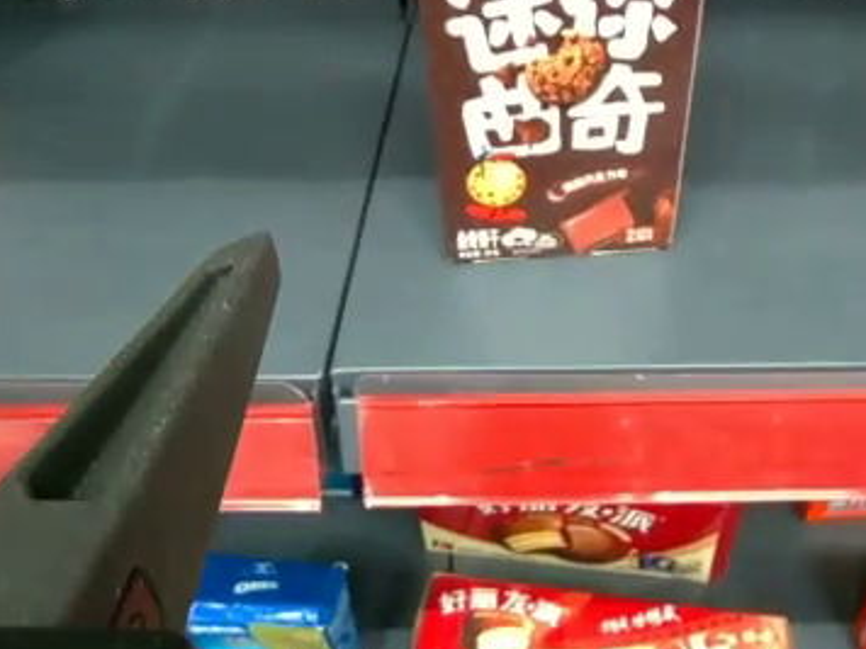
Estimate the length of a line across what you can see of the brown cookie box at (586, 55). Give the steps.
Physical span ≈ 8.5 cm
Opposite edges: (429, 55), (694, 55)
Span in pixels = 694 - 429 = 265 px
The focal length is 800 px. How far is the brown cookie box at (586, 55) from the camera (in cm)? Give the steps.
Depth = focal length * physical span / span in pixels = 800 * 8.5 / 265 = 25.7 cm
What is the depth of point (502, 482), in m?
0.27
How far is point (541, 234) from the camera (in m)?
0.30
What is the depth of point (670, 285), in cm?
29.7
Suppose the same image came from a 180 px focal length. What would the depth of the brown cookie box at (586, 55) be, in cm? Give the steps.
Depth = focal length * physical span / span in pixels = 180 * 8.5 / 265 = 5.8 cm
